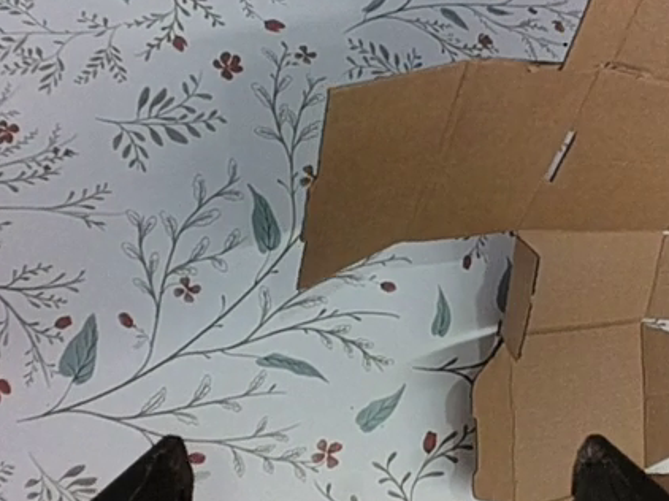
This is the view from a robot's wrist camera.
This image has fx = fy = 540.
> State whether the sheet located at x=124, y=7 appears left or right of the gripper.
Left.
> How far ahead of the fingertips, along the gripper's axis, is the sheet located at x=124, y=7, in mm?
231 millimetres forward.
